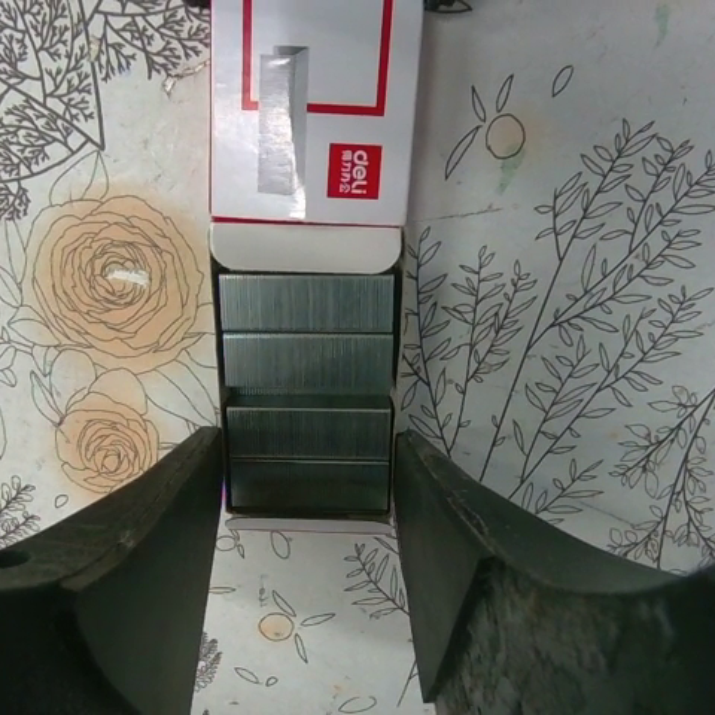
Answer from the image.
- Is the arm lined up on the white-and-red box at pixel (315,58), give or take 4.1 cm?
- Nope.
- How far forward, along the gripper's axis, is the white-and-red box at pixel (315,58) from the tips of the jaws? Reply in plain English.
- About 3.5 cm along the axis.
